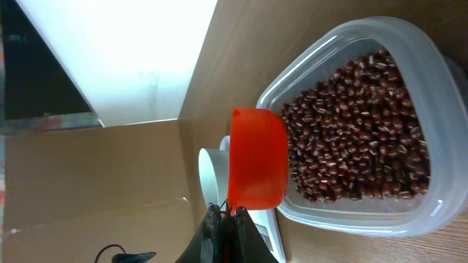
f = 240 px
**Judging by the image, how wide do you think the orange-red scoop near column 259, row 137 is?**
2.8cm

**How far away from the viewer does the orange-red scoop near column 259, row 137 sit?**
11.0cm

**How long does the orange-red scoop near column 259, row 137 measure from end to end?**
4.8cm

